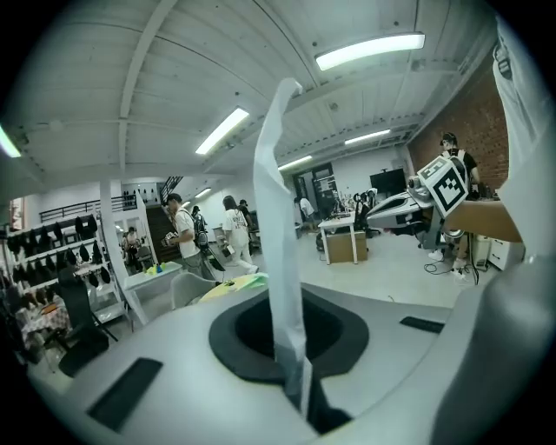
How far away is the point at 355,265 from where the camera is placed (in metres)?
2.001

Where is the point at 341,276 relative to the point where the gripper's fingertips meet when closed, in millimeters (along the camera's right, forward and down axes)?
(946, 1703, 827)

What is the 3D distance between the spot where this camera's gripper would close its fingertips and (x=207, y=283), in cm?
140.9

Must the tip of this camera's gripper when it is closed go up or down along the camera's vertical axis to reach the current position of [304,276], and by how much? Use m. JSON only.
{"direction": "down", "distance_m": 0.920}

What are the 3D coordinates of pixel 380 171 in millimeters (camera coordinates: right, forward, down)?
(3661, 3910, -1731)

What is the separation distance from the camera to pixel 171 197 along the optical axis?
4.819 feet

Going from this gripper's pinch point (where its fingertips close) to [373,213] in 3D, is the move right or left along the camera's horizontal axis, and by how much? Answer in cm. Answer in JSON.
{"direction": "right", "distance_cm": 19.0}

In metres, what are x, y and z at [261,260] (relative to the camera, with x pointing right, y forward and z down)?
(-0.446, 3.229, 1.036)

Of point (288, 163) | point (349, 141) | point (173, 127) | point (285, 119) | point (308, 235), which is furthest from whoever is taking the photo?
point (308, 235)

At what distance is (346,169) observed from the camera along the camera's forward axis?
455.6cm

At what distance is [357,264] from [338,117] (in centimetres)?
306.1

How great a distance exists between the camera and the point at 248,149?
3.117 metres

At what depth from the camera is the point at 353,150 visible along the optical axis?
13.330 feet

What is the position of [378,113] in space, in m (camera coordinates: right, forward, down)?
(2.289, 2.107, -2.464)

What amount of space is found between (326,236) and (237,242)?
154.3cm

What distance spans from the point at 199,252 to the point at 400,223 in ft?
6.395

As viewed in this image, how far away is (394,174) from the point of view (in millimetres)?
3537

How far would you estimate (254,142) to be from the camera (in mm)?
2893

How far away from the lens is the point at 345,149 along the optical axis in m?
4.134

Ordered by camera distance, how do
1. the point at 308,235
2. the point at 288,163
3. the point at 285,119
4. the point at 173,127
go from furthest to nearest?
1. the point at 308,235
2. the point at 288,163
3. the point at 285,119
4. the point at 173,127

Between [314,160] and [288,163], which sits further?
[314,160]

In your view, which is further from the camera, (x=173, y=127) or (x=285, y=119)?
(x=285, y=119)

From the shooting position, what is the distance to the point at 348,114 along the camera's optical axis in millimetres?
2220

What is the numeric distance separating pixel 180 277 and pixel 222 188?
4287 mm

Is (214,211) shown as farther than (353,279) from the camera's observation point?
Yes

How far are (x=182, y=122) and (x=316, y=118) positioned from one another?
2560 millimetres

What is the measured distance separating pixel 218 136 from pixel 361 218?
9.201 feet
